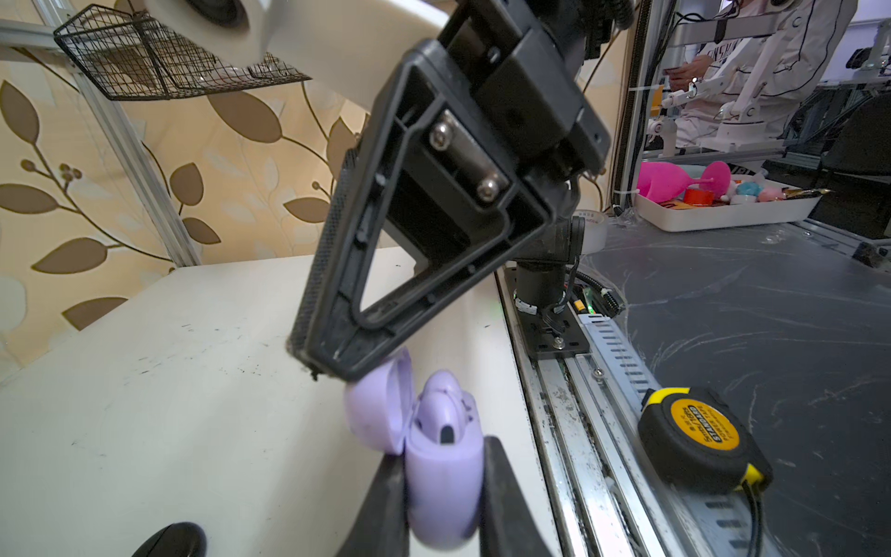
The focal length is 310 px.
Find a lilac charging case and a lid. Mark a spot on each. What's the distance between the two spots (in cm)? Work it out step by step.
Lilac charging case: pixel (428, 428), depth ~ 8.0 cm
Lid: pixel (378, 399), depth ~ 7.8 cm
Gap in the image plane ~ 1.4 cm
Depth gap = 8.0 - 7.8 = 0.2 cm
Total distance = sqrt(gap in the image plane**2 + depth gap**2) = sqrt(1.4**2 + 0.2**2) = 1.4 cm
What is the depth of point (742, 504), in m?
0.219
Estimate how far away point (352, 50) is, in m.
0.112
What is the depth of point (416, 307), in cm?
9.2
